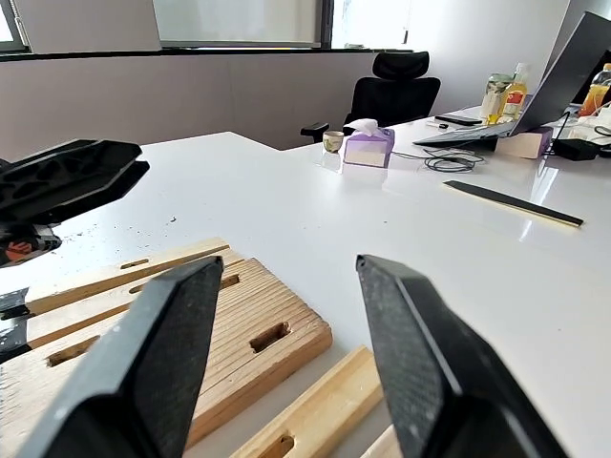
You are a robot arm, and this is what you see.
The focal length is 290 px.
the spot at 595,198 z-depth: 53.4 cm
sensor-to-spot at 537,229 distance: 44.1 cm
camera depth of the spot at 421,200: 52.5 cm
Euclidean the spot at 537,175–the spot at 537,229: 28.0 cm
the spot at 235,158 camera range: 72.0 cm
depth margin the spot at 537,175 over the spot at 41,197: 45.9 cm
measured depth of the spot at 10,15: 93.7 cm
